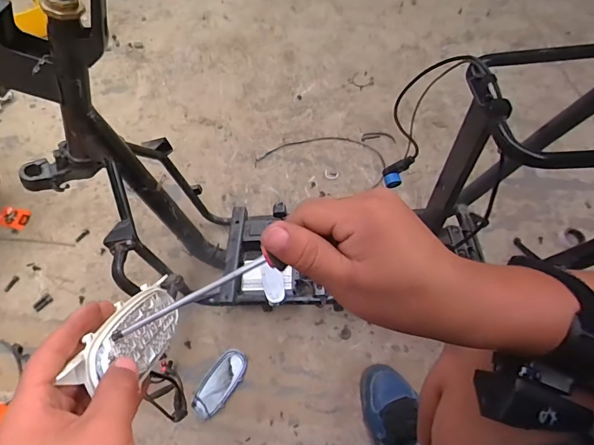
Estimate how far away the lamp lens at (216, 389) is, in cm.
73.3
